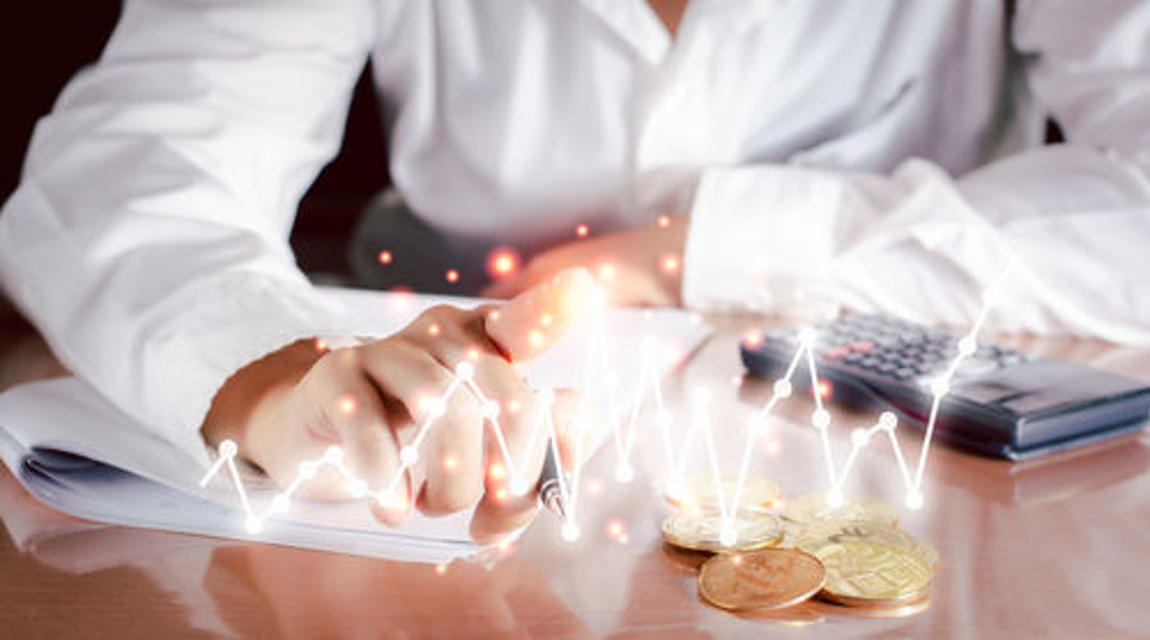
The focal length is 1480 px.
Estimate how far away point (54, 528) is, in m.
0.50
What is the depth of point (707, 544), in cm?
47.3
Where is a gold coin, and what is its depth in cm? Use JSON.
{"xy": [863, 535], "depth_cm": 48.3}
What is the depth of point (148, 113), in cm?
76.6
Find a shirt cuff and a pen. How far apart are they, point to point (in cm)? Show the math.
Shirt cuff: pixel (228, 344), depth ≈ 59.0 cm
Pen: pixel (550, 486), depth ≈ 49.5 cm
Gap across the image ≈ 13.8 cm
Depth gap = 59.0 - 49.5 = 9.5 cm
Total distance = √(gap across the image² + depth gap²) = √(13.8² + 9.5²) = 16.8 cm
